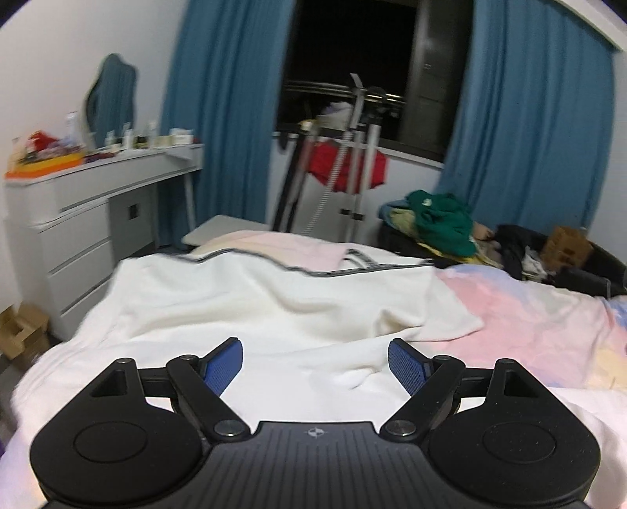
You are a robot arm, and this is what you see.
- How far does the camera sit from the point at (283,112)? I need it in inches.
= 77.0
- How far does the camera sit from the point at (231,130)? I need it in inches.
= 70.0
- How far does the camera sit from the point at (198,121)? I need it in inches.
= 69.4
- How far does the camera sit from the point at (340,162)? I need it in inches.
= 50.2
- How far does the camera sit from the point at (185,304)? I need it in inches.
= 15.4
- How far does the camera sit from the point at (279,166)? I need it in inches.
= 76.3
